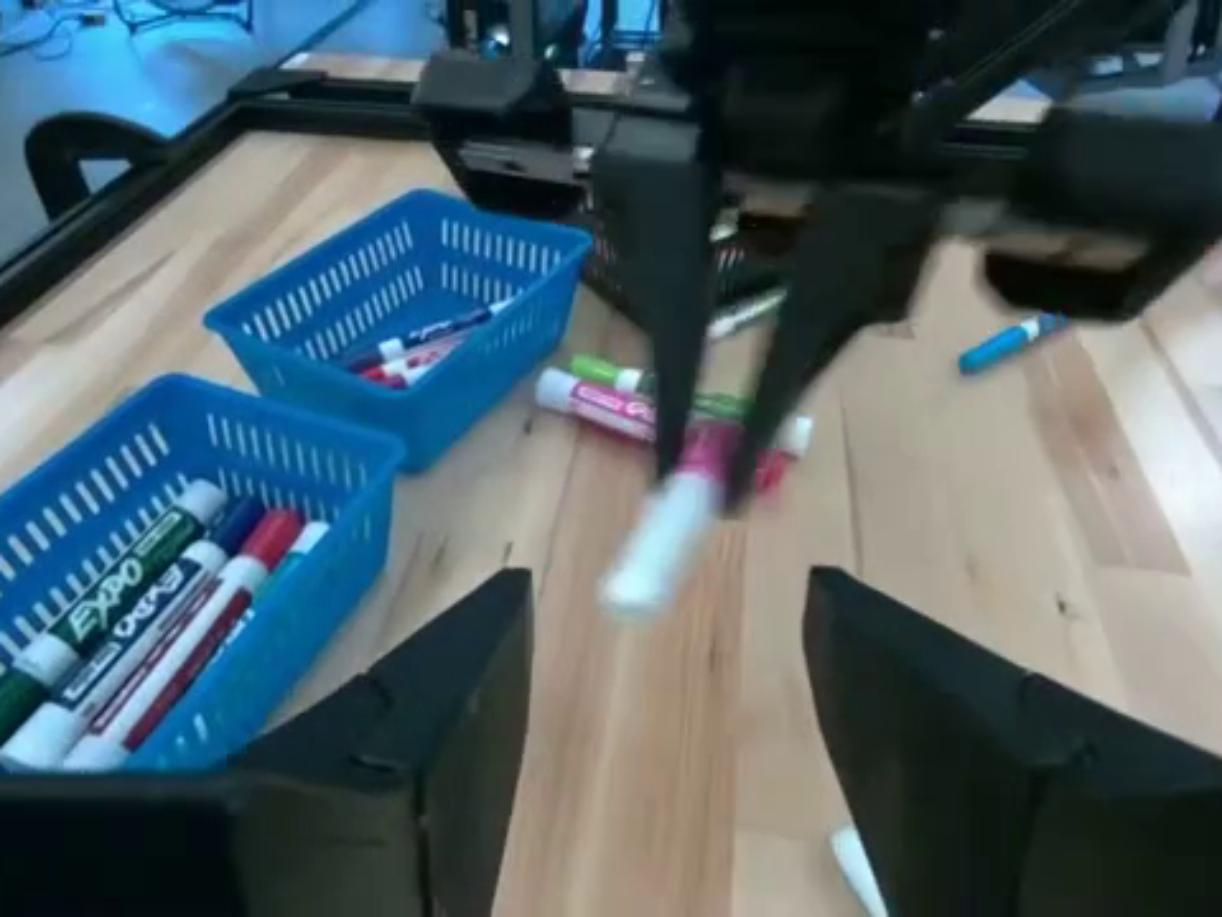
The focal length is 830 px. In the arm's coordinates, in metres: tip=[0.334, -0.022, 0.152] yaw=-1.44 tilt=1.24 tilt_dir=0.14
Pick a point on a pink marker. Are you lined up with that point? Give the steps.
Pink marker: at (574, 396)
Going straight down, the gripper lands: below the image
Offset right in the image ≈ -0.025 m
Offset up in the image ≈ 0.245 m
Image right, in the arm's axes = (cos(yaw), sin(yaw)) = (cos(-1.44), sin(-1.44)) = (0.130, -0.991)
Image up, in the arm's axes = (-sin(yaw), cos(yaw)) = (0.991, 0.130)
Move = offset right × image right + offset up × image up = -0.025 × (0.130, -0.991) + 0.245 × (0.991, 0.130) = (0.240, 0.057) m
New position = tip + move = (0.334, -0.022) + (0.240, 0.057) = (0.574, 0.035) m
Length of the move = √(0.240² + 0.057²) = 0.247 m
Lined up (within 0.02 m)? 0.247 ≥ 0.02, so no
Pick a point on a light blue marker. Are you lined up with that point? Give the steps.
Light blue marker: at (991, 352)
Going straight down, the gripper lands: below the image
Offset right in the image ≈ 0.189 m
Offset up in the image ≈ 0.293 m
Image right, in the arm's axes = (cos(yaw), sin(yaw)) = (cos(-1.44), sin(-1.44)) = (0.130, -0.991)
Image up, in the arm's axes = (-sin(yaw), cos(yaw)) = (0.991, 0.130)
Move = offset right × image right + offset up × image up = 0.189 × (0.130, -0.991) + 0.293 × (0.991, 0.130) = (0.315, -0.149) m
New position = tip + move = (0.334, -0.022) + (0.315, -0.149) = (0.649, -0.171) m
Length of the move = √(0.315² + (-0.149)²) = 0.348 m
Lined up (within 0.02 m)? 0.348 ≥ 0.02, so no
